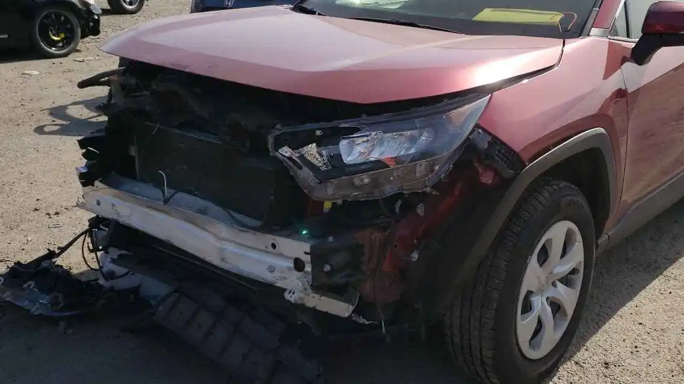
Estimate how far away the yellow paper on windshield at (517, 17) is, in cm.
344.3
